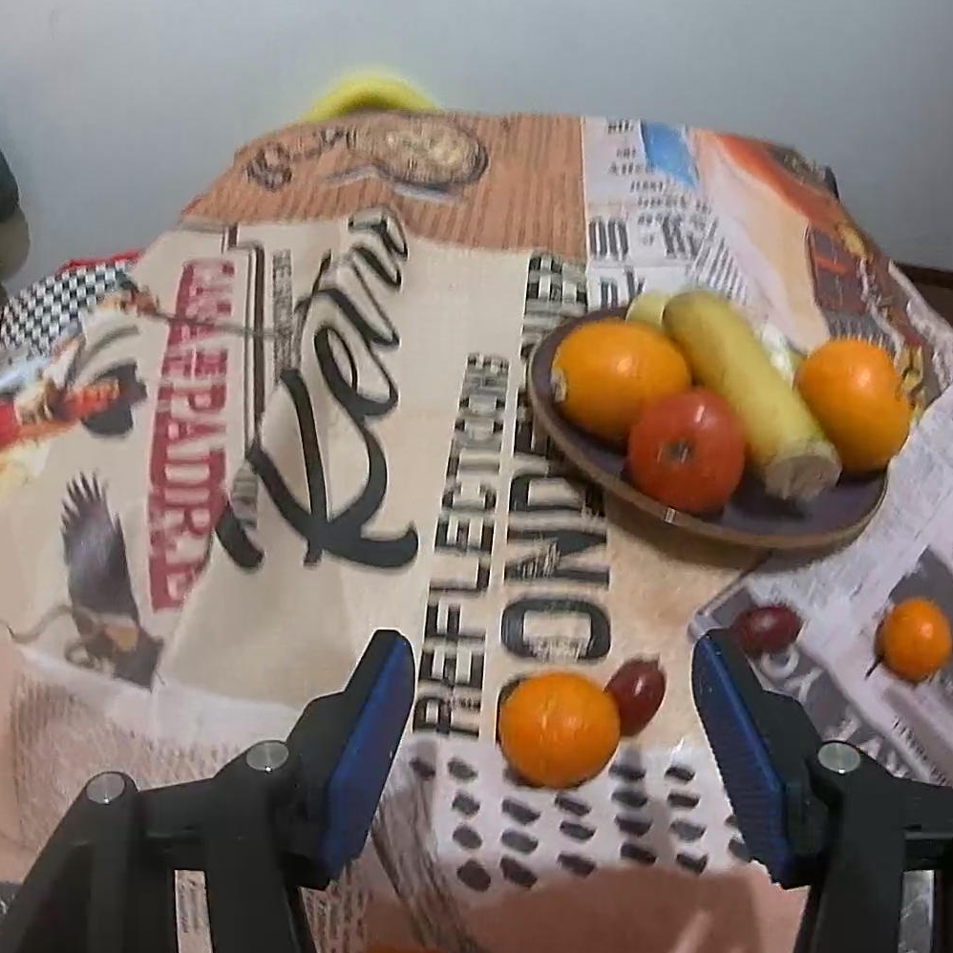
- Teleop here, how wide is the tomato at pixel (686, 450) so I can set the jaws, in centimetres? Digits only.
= 4.6
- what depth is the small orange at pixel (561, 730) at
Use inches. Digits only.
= 6.5
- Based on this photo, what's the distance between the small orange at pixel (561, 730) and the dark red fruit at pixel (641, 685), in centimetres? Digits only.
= 3.7
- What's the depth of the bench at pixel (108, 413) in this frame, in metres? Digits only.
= 0.225
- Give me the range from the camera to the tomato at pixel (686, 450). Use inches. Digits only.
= 8.4
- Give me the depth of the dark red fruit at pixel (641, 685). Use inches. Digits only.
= 7.5
